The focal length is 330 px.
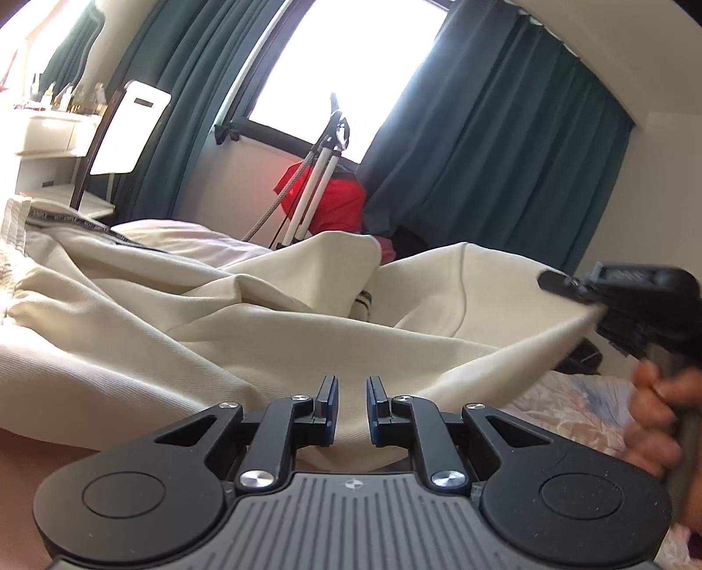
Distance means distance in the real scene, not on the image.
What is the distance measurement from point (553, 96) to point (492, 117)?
0.519 m

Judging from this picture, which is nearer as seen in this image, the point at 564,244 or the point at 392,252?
the point at 392,252

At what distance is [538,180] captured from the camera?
1664 mm

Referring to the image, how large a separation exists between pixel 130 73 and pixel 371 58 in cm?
135.3

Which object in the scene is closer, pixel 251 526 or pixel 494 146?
pixel 251 526

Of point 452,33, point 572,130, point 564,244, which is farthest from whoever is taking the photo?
point 564,244

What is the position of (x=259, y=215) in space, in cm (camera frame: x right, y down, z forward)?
(-48.9, -48.5, 163.7)

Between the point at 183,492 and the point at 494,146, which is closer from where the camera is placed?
the point at 183,492

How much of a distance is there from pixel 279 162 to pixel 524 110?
1.442m

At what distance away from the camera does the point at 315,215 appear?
4.436 ft

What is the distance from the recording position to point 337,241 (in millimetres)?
402

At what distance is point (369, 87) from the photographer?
1511 millimetres

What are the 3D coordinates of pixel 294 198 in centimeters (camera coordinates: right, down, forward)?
(-24.8, -46.8, 134.1)

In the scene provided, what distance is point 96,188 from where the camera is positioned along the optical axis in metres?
1.260

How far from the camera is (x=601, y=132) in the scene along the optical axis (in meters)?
1.507

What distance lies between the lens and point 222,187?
1.571 m

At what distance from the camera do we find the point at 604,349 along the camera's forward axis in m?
1.519

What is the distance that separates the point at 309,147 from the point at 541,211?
4.661 ft

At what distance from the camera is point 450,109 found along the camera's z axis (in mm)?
1482

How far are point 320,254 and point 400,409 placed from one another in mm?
309

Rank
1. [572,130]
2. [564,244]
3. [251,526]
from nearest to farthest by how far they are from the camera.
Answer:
[251,526], [572,130], [564,244]

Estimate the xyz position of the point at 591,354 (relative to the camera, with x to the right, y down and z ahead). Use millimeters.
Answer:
(1357, 264, 1501)

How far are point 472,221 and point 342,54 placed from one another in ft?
3.965
